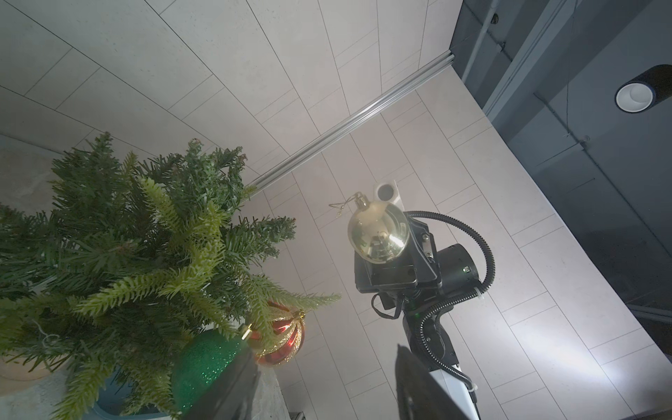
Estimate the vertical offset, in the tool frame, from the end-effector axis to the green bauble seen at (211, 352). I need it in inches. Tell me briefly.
Estimate: 2.4 inches down.
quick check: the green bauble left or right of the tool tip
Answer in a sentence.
It's left for the green bauble.
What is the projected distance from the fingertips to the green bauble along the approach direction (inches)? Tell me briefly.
1.7 inches ahead.
